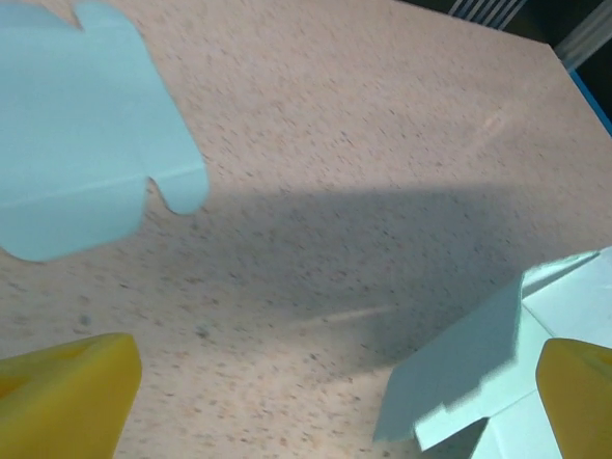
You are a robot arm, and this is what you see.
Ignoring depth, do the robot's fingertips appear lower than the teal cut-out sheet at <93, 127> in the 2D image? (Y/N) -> Y.
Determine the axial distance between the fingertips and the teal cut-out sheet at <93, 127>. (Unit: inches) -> 8.0 in more.
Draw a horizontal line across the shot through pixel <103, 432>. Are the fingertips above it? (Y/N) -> Y.
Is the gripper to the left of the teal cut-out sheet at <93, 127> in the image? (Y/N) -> N
